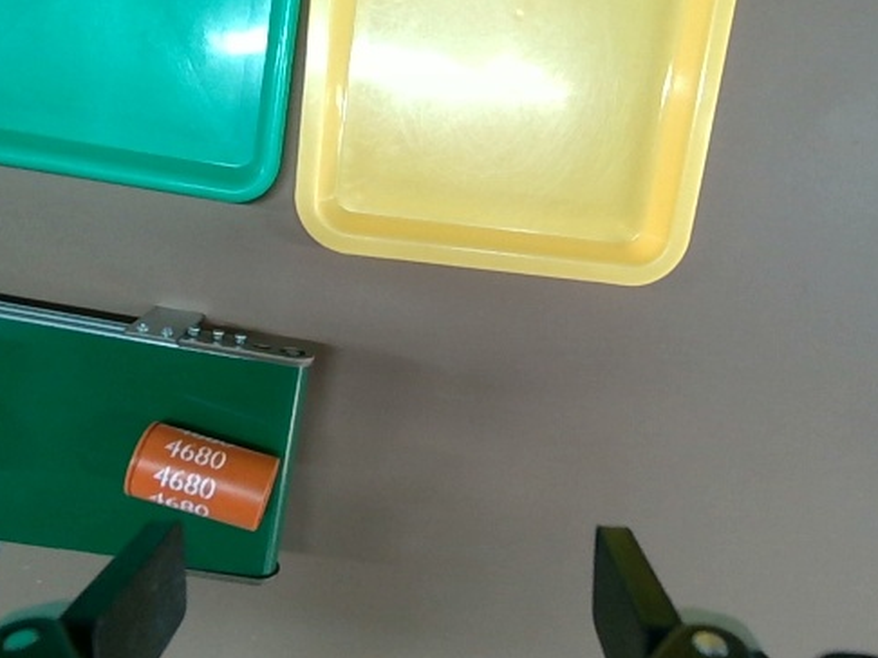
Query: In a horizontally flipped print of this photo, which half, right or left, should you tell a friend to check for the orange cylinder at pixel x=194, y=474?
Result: Right.
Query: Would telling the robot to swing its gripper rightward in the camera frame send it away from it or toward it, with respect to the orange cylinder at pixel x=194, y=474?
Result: Away from it.
